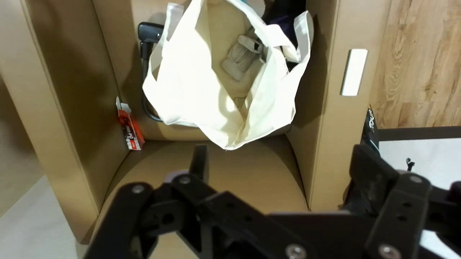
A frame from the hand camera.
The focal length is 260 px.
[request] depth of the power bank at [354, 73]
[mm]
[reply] 521 millimetres
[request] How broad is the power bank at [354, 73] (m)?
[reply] 0.038 metres
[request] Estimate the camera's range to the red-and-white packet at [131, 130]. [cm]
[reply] 84.7 centimetres
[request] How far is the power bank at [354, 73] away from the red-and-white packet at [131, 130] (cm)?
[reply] 66.0 centimetres
